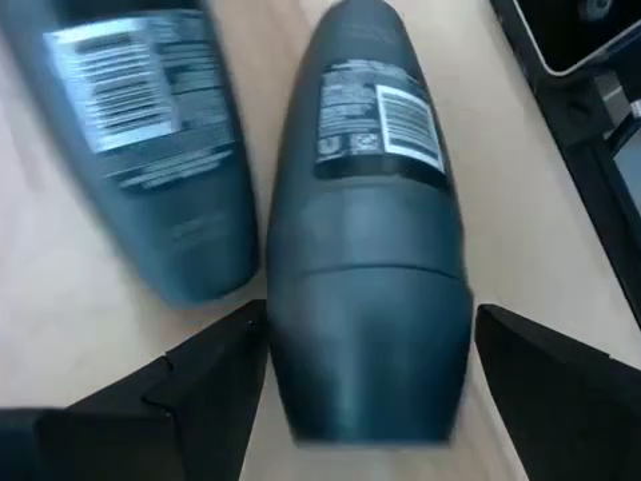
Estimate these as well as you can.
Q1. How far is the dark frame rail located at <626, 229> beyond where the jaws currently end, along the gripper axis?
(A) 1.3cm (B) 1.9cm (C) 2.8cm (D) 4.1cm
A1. (D)

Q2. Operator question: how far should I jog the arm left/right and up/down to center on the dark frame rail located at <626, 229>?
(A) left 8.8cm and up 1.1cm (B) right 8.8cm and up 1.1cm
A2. (B)

